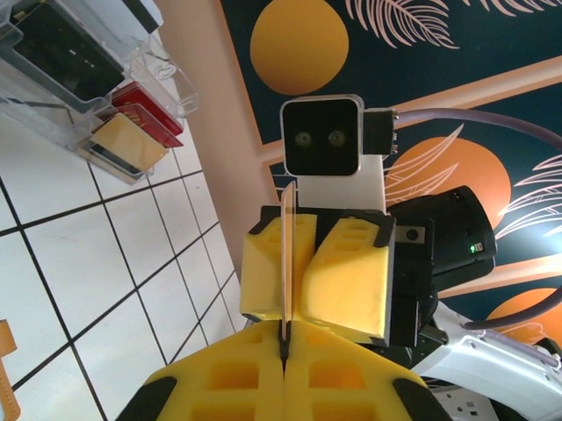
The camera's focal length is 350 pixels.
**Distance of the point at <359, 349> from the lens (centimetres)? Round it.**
7 centimetres

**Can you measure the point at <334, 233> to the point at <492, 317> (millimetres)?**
708 millimetres

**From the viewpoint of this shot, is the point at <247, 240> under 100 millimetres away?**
no

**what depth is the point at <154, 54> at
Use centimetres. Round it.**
56 centimetres

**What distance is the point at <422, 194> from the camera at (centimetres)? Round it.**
66 centimetres

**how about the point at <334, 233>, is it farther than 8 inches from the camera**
no

